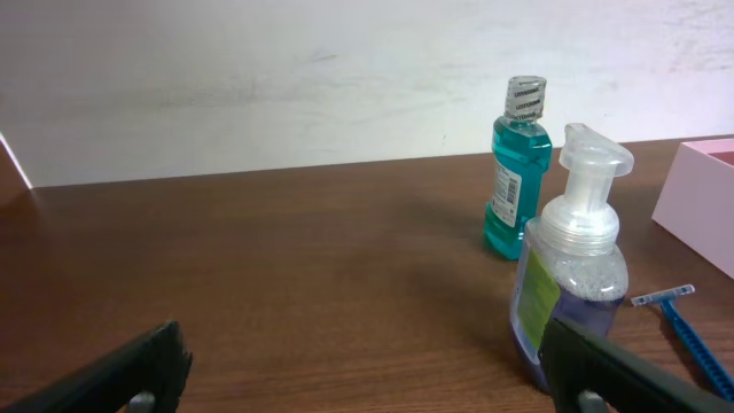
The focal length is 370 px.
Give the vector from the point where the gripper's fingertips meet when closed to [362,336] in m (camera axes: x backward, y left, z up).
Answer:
(-0.217, 0.003, -0.075)

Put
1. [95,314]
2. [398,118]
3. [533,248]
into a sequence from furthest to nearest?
1. [398,118]
2. [95,314]
3. [533,248]

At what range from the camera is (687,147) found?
0.38 metres

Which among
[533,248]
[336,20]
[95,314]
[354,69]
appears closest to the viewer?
[533,248]

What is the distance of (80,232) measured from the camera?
1.627 ft

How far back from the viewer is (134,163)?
0.62 m

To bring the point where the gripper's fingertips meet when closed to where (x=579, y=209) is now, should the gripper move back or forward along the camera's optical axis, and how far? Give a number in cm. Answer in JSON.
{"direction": "forward", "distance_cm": 13.0}

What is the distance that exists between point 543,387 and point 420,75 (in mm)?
455

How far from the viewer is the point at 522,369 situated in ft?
0.90

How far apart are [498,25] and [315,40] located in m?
0.27

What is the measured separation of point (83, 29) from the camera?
520 mm

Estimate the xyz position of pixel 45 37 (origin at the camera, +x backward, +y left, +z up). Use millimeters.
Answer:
(-522, 456, 241)

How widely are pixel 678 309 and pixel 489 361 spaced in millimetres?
178

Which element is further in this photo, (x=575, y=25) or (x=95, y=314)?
(x=575, y=25)

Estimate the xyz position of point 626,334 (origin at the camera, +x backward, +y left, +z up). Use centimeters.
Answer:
(-29.8, -20.9, -10.3)

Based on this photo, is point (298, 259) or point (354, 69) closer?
point (298, 259)

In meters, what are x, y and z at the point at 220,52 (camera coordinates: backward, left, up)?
(-0.543, 0.215, 0.228)

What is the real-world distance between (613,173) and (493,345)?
0.16 metres

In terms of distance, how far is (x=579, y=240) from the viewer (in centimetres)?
22.2

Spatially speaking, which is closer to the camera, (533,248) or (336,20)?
(533,248)

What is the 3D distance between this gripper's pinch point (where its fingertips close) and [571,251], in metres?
0.18

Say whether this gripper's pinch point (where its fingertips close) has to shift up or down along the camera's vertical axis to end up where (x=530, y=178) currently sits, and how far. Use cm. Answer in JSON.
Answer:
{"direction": "up", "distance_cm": 6.0}

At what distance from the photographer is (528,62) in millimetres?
567

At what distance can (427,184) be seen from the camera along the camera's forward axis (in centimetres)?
55.0

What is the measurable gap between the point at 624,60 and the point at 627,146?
141 millimetres

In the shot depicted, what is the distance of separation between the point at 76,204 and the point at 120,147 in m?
0.11

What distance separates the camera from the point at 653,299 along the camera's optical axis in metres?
0.32
